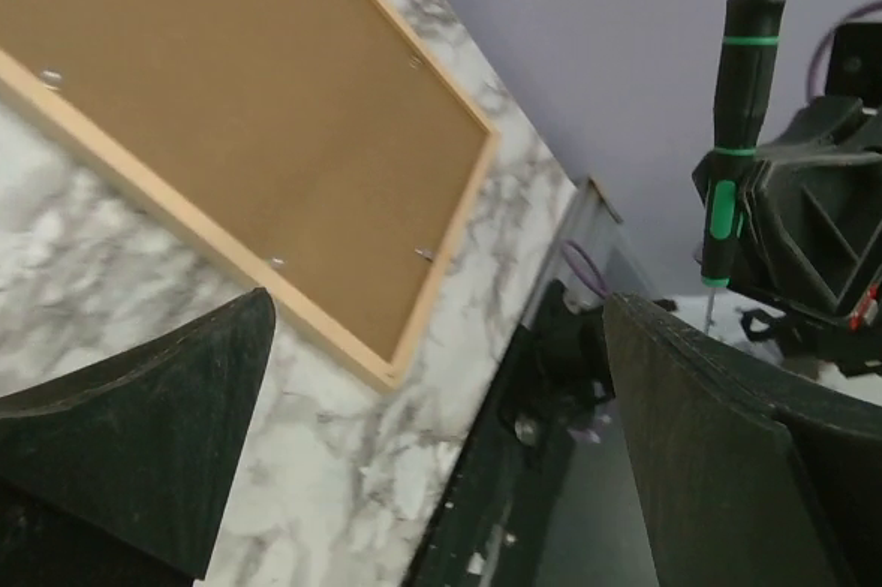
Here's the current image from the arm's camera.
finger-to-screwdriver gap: 5.2 inches
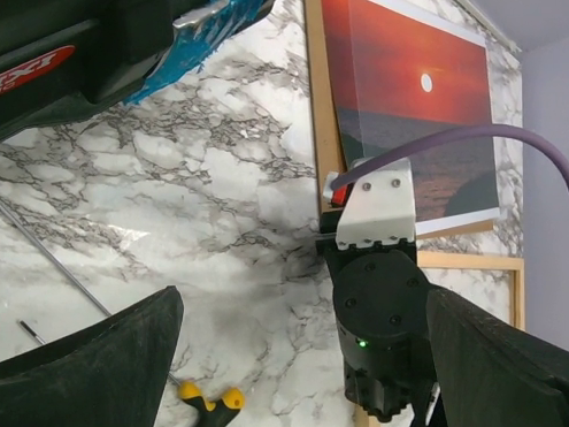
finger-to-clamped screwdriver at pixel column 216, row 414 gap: 9.6 inches
